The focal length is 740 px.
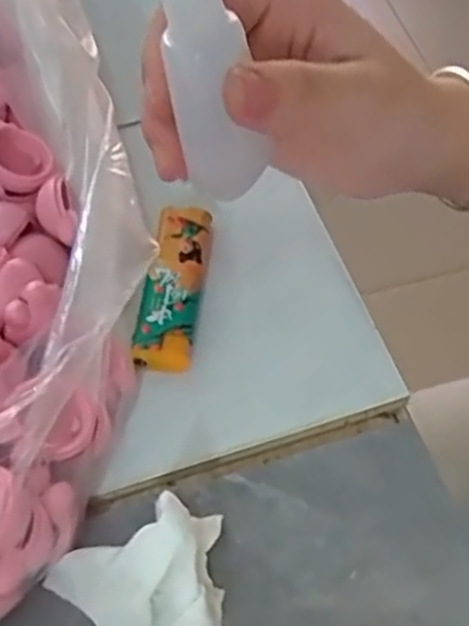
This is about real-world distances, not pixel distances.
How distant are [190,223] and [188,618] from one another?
0.170m

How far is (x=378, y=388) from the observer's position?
0.926 feet

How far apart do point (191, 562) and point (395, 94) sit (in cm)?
17.3

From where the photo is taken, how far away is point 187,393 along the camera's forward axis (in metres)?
0.286

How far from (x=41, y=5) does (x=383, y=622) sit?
304mm

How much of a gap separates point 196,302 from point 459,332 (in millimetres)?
332

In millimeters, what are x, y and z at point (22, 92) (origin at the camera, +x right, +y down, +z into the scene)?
(-96, -98, 364)

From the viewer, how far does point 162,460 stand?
0.270 m

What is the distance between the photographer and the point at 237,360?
29.6 cm

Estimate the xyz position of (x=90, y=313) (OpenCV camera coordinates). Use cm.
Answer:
(-5.0, 0.2, 26.5)

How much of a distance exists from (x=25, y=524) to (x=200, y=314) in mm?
116

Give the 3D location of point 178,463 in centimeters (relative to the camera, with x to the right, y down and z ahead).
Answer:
(-2.1, 5.7, 27.0)

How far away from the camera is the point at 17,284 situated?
0.287 metres

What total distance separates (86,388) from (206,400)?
50mm

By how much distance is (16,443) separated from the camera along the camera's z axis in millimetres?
242

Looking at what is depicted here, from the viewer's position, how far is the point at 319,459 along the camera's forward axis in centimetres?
27.1

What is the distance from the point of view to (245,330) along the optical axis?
306 mm

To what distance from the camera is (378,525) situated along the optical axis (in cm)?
25.4
